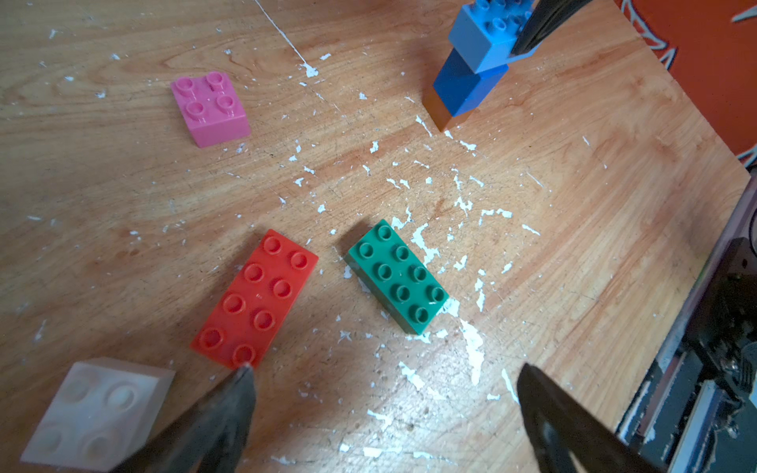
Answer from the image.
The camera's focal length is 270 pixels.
Horizontal direction the light blue brick at [487, 27] must be moved in the image to align with the gripper: left.
from the camera's view, the white square at [96, 424] is, relative to the pink square at [211, 109], on the left.
To get to the spot where the green brick at [382, 260] is, the pink square at [211, 109] should go, by the camera's axes, 102 millimeters right, 85 millimeters down and 6 millimeters forward.
the on-screen vertical direction for getting the light blue brick at [487, 27] to the pink square at [211, 109] is down
Looking at the image, the white square at [96, 424] is positioned relative to the light blue brick at [487, 27] in this vertical direction: down.
depth from camera, the white square at [96, 424] vs the pink square at [211, 109]: closer
